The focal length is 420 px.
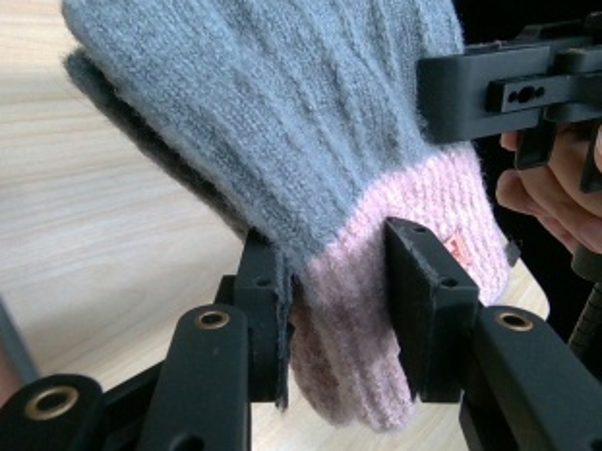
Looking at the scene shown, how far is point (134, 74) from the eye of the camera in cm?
7.2

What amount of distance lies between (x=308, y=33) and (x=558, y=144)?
0.415ft

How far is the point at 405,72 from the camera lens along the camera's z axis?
12.1 cm

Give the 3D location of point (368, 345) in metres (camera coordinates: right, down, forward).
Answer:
(0.015, 0.027, 0.094)

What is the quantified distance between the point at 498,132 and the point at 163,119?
0.10 m

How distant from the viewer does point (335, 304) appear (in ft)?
0.29

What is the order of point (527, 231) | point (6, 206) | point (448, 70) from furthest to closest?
1. point (527, 231)
2. point (6, 206)
3. point (448, 70)

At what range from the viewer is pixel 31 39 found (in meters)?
0.27

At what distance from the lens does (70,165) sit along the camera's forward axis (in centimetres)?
24.5

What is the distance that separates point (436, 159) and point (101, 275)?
0.600 feet

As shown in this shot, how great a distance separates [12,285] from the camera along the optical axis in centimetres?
19.9

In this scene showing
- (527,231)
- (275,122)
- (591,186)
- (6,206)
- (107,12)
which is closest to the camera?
(107,12)

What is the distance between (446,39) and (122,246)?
0.648 feet

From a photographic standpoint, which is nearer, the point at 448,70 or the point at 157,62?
the point at 157,62

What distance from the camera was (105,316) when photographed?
0.711 feet

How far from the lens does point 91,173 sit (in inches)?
9.84

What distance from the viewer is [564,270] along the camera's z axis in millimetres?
555

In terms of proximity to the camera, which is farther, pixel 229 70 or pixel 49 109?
pixel 49 109

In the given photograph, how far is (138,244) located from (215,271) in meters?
0.05

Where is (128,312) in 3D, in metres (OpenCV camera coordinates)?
(-0.092, 0.047, 0.225)

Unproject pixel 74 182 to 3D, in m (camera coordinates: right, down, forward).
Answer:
(-0.130, -0.025, 0.241)

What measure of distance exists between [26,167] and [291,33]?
0.635 feet

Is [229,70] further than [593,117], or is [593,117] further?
[593,117]
